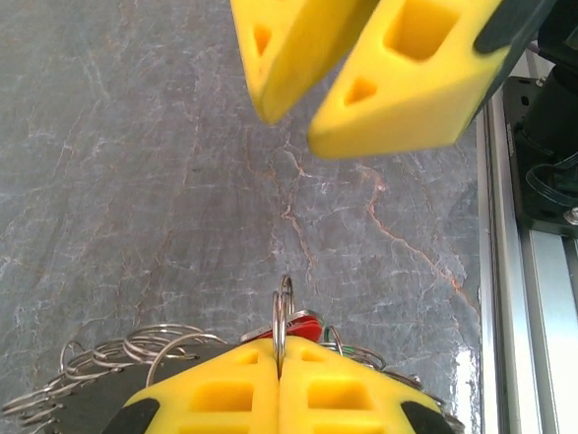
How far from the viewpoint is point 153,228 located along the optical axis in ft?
0.95

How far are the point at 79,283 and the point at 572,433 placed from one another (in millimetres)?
304

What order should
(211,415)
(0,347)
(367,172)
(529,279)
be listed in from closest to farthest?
(211,415) < (0,347) < (529,279) < (367,172)

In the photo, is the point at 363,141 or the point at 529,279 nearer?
the point at 363,141

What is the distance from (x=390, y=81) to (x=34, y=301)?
271 millimetres

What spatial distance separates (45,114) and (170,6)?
268 millimetres

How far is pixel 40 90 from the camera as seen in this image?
0.41 meters

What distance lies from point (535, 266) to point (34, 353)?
0.33 m

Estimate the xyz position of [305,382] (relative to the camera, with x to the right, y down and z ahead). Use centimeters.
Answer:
(0.3, 3.0, 7.1)

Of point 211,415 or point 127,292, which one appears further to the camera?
point 127,292

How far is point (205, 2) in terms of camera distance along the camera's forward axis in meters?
0.55

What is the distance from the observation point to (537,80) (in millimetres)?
410

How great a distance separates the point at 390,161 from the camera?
1.104ft

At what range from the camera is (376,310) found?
0.819 feet

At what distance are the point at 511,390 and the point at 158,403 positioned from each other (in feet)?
0.74

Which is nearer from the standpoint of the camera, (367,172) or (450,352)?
(450,352)

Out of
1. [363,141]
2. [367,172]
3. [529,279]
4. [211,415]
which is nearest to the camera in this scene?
[211,415]

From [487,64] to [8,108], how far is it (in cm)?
46.5

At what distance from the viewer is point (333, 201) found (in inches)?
12.13

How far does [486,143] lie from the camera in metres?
0.35

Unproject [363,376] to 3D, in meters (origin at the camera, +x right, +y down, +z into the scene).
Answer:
(0.014, 0.030, 0.072)

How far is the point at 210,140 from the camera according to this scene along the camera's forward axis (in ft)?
1.17

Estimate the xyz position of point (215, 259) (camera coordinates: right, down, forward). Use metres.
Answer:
(-0.052, 0.030, 0.274)
